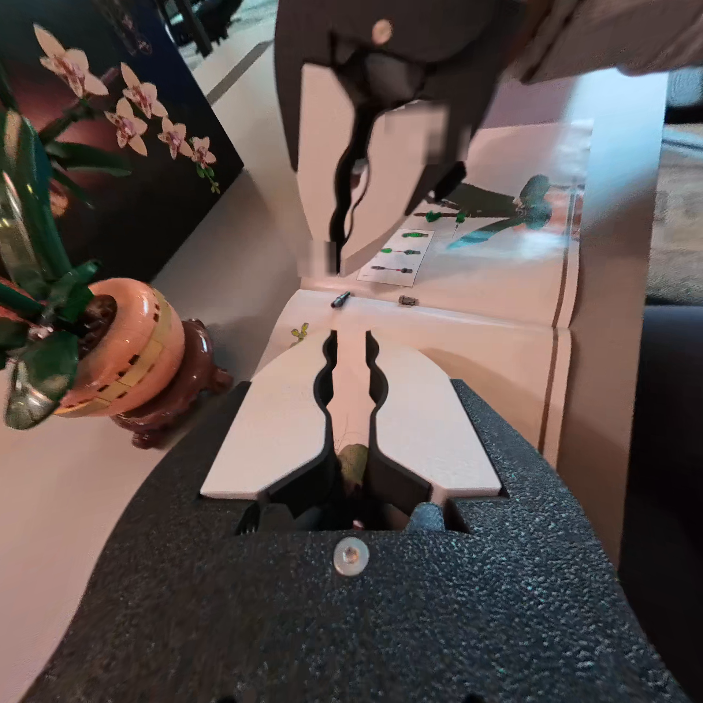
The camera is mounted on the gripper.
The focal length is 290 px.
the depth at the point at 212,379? around 0.193 m
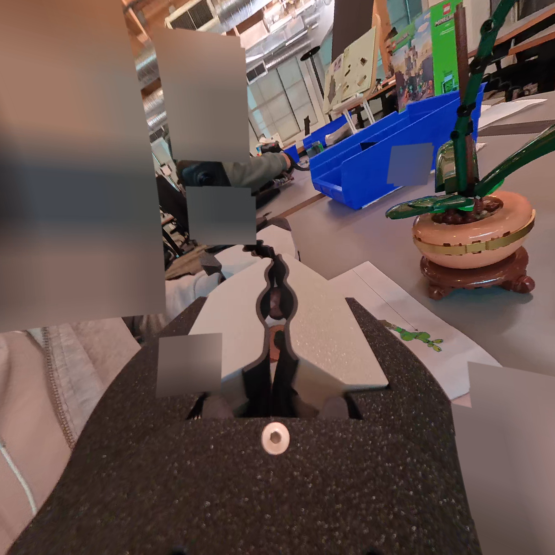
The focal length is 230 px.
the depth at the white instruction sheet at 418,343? around 0.199 m
